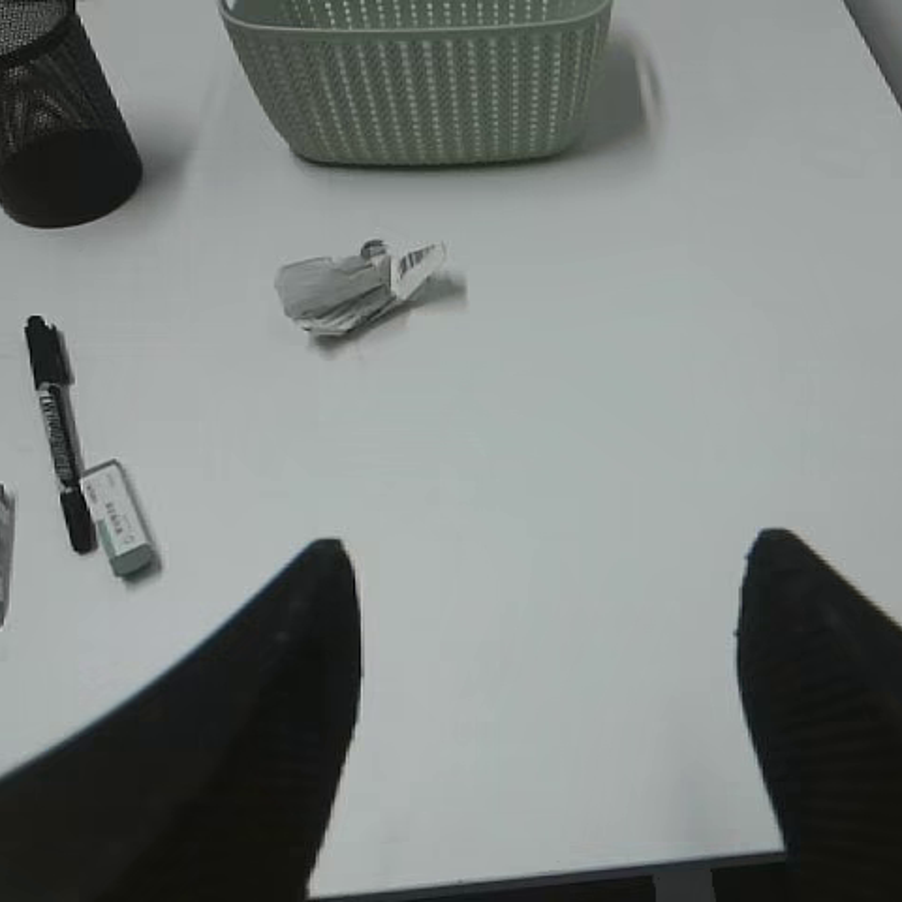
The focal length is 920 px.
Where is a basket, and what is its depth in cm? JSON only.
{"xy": [419, 85], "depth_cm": 44.5}
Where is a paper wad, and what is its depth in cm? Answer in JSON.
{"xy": [350, 286], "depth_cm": 42.2}
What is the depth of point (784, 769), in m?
0.104
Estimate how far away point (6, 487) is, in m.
0.378
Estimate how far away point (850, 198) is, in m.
0.490
